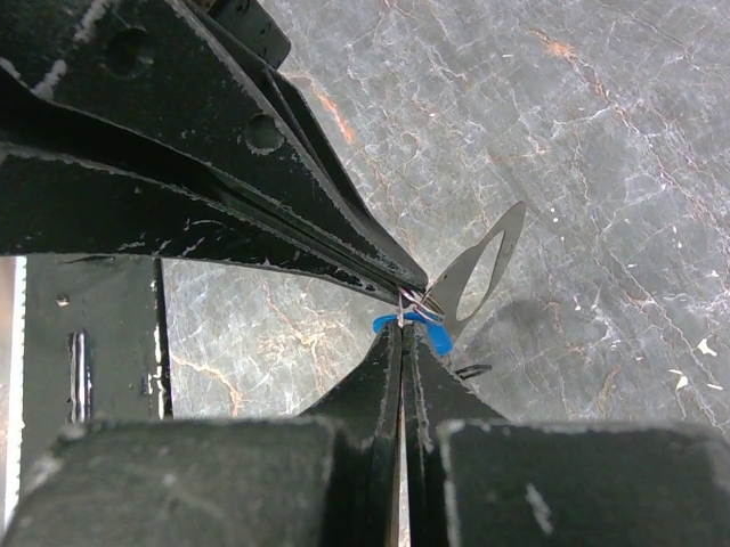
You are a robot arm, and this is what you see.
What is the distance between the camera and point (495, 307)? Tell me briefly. Seen from the camera, point (495, 307) lies at a depth of 0.315 m.
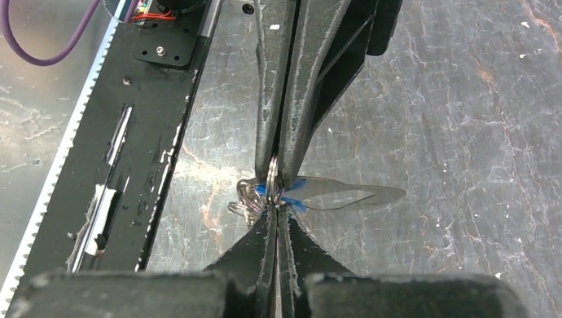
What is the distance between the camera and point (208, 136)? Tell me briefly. Seen from the camera, point (208, 136) lies at a depth of 0.397 m.
